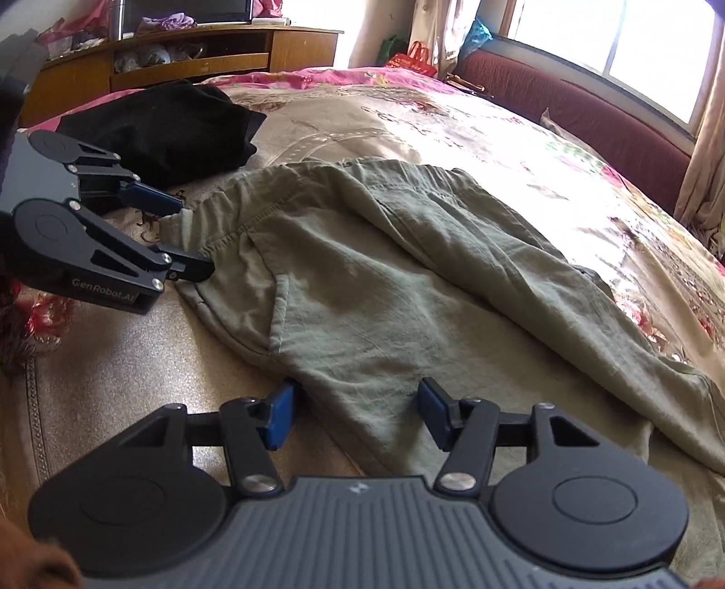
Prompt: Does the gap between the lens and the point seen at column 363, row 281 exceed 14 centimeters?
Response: yes

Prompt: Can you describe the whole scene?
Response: A grey-green garment lies spread over a bed with a floral cover, with a bundle of black fabric near it. Black gripper jaws with blue tips reach in from the left and the bottom of the view. Behind the bed are a wooden cabinet, a dark red padded surface and a bright window with curtains.

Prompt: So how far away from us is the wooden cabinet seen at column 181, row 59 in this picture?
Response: 86.4 centimeters

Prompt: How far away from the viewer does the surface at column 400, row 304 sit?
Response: 18.1 centimeters

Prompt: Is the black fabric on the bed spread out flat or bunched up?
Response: Bunched up

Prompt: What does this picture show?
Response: Black grippers with blue tips are at work around a piece of clothing laid on a bed in a bright room.

